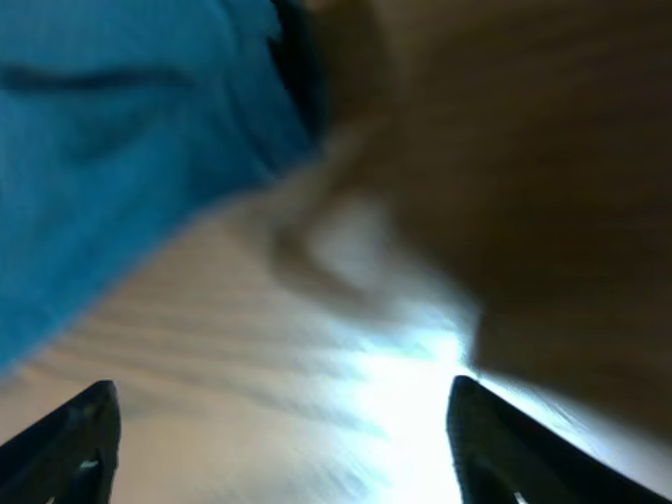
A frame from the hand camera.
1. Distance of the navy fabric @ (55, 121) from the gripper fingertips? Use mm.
approx 128 millimeters
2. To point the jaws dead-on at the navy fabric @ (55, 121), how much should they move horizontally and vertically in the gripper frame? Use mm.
79 millimeters left; 47 millimeters up
